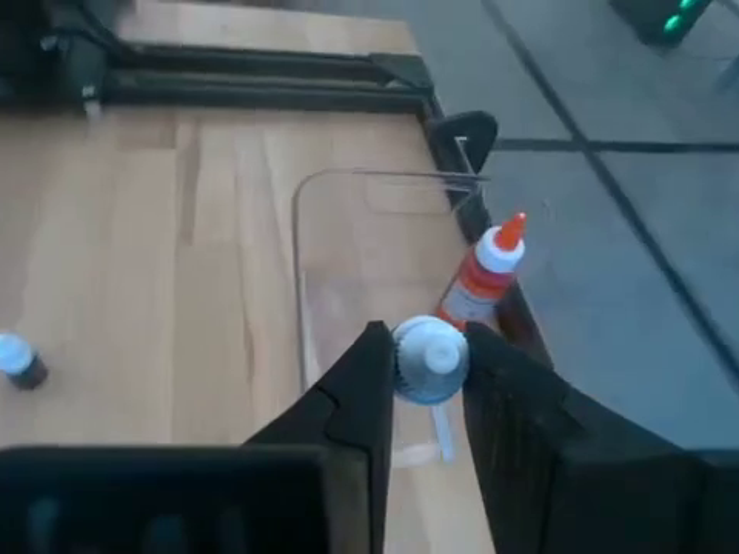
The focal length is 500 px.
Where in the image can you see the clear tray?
(350,231)

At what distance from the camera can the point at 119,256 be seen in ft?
1.14

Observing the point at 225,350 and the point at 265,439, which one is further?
the point at 225,350

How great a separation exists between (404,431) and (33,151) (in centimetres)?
35.2

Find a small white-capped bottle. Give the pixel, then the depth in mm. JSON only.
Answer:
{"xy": [428, 357], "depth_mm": 95}

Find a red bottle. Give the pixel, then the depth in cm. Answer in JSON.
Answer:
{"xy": [490, 268], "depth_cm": 27.7}

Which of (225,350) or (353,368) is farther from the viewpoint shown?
(225,350)

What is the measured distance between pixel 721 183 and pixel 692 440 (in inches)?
47.52

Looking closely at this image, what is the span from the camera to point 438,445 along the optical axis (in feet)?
1.01

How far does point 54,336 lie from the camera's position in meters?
0.31

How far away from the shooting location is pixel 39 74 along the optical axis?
1.305ft

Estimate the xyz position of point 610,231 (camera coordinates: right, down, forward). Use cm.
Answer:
(82.3, -15.5, 168.0)

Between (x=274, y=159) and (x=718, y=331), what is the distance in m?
1.60

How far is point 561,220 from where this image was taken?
5.460 feet

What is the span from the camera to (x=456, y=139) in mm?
463

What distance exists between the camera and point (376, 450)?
0.06 metres

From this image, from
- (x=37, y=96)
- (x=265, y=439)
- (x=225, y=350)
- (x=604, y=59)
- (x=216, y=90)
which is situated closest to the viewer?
(x=265, y=439)

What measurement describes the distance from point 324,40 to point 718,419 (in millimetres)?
1429

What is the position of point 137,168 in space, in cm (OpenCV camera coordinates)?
(-18.3, -8.6, 39.4)

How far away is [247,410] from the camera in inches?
11.82
